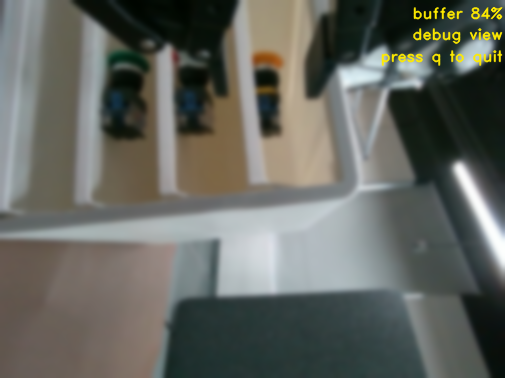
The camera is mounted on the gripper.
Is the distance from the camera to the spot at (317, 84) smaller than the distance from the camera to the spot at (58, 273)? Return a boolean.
true
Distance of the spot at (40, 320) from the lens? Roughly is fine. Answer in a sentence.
It's about 299 mm away.
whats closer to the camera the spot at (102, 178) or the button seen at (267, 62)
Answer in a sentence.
The closer one is the spot at (102, 178).
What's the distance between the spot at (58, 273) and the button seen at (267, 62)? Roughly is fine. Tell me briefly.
Roughly 313 mm.
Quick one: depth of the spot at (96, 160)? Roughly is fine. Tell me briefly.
252 mm or so.
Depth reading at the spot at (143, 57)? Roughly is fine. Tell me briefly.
Somewhere near 293 mm.
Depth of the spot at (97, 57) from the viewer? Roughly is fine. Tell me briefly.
Around 266 mm.
